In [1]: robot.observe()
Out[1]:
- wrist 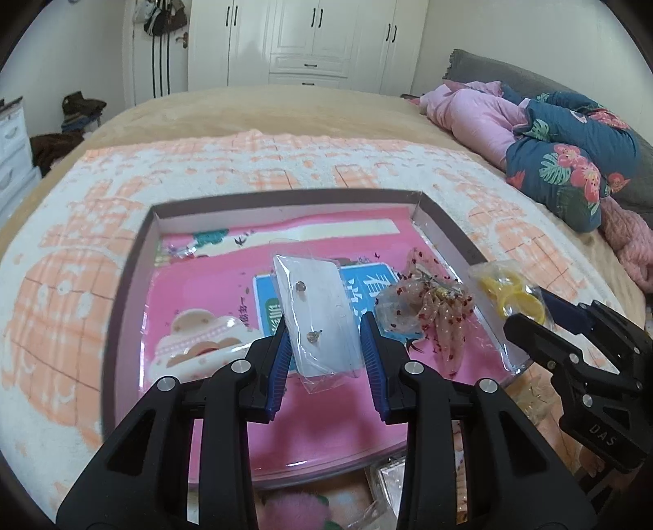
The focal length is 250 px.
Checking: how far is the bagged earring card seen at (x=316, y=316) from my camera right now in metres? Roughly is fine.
around 0.11 m
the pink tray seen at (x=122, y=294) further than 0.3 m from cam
nope
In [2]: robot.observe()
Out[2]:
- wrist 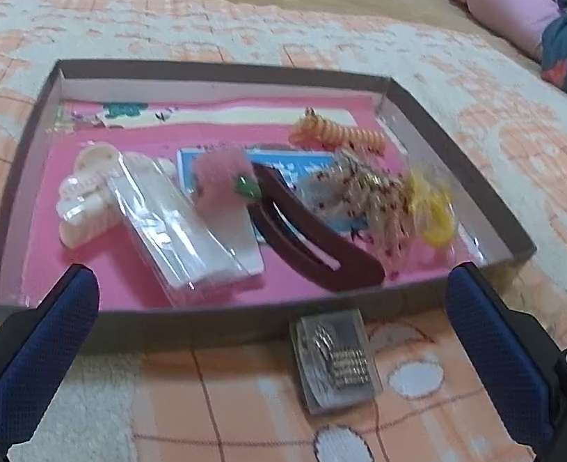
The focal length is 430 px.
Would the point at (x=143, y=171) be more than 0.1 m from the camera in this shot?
yep
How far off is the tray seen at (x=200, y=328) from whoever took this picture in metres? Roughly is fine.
around 0.18 m
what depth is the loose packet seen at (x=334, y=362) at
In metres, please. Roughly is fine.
around 0.18 m
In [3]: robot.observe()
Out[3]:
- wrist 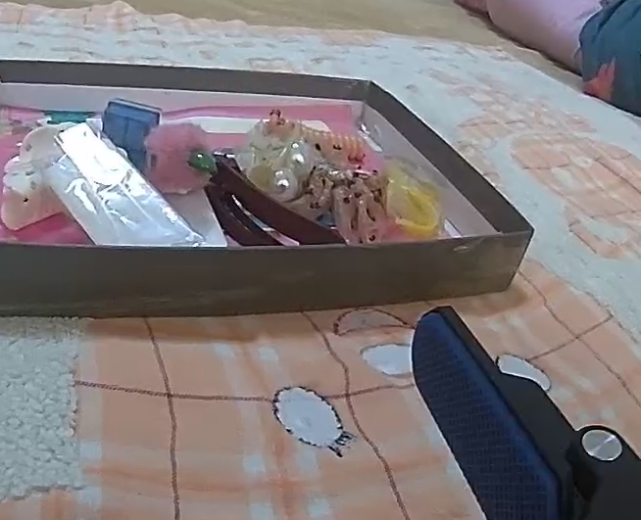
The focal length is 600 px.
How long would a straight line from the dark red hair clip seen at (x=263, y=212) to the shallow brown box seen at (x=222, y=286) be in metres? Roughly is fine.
around 0.06 m
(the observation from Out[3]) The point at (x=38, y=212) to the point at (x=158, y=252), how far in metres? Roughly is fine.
around 0.09 m
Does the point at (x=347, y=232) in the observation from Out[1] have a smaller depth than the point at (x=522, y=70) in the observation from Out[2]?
yep
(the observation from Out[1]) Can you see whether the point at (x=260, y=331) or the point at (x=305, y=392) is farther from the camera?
the point at (x=260, y=331)
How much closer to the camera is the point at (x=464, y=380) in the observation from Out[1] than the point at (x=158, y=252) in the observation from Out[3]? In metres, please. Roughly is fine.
0.08 m
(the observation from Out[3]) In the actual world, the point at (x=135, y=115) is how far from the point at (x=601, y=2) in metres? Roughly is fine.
around 0.87 m
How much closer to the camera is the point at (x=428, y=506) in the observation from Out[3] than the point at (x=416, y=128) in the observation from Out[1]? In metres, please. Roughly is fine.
0.55 m
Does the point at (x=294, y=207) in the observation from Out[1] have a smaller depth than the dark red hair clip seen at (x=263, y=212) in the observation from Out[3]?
yep
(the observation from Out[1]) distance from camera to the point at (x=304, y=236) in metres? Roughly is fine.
around 0.24 m
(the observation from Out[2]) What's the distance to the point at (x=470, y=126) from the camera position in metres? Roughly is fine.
around 0.42 m
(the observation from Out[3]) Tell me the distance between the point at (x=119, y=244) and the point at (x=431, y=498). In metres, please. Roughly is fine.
around 0.17 m
